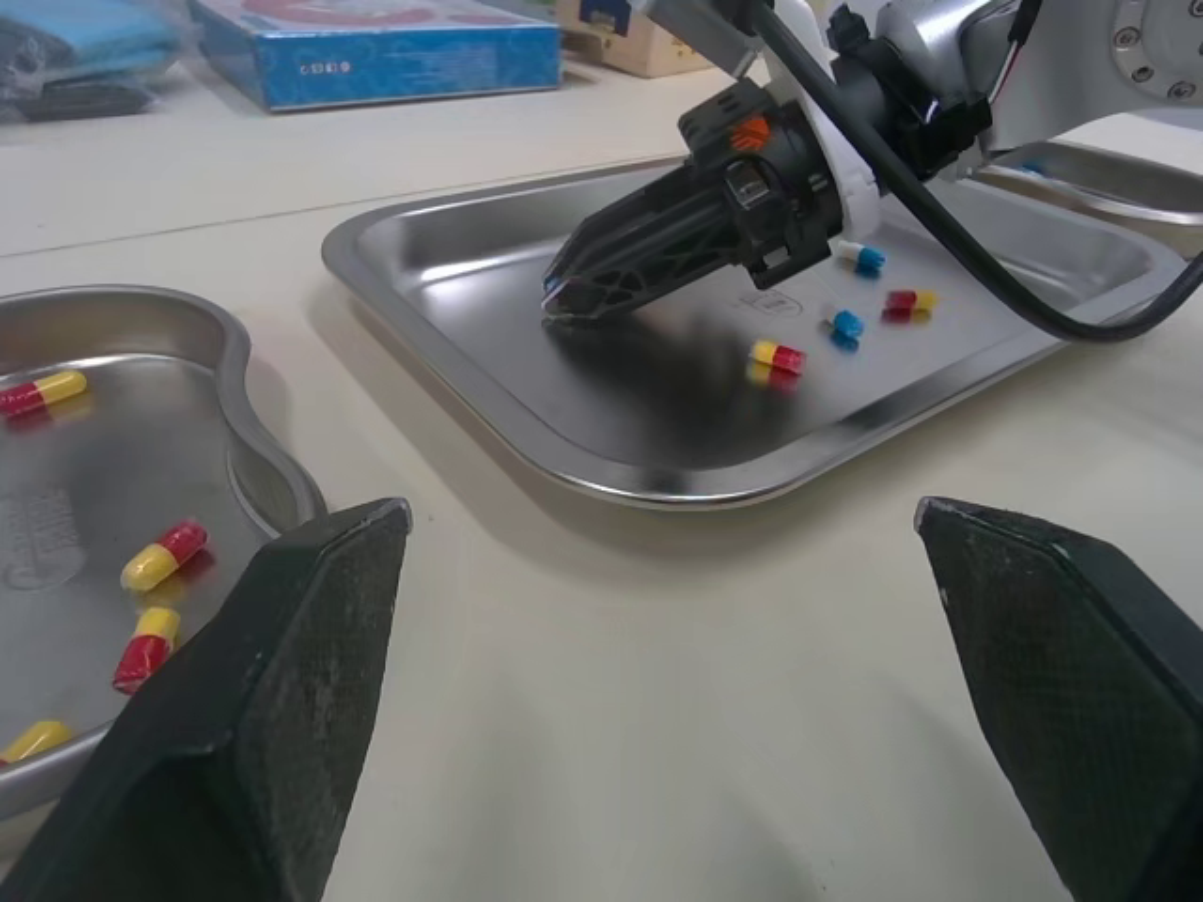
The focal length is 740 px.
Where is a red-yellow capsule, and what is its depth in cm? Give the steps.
Pixel: (156, 630)
Endpoints: (129, 693), (167, 610)
Size in the image = √((167 - 129)² + (693 - 610)²) = 91 px
Actual size ≈ 1.6 cm
Distance = focal length · actual size / size in the image = 740 · 1.6 / 91 = 13.0 cm
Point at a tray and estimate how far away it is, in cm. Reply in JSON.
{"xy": [164, 442], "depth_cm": 18.8}
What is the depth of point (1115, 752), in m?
0.065
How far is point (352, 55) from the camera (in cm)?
49.7
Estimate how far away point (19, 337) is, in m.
0.208
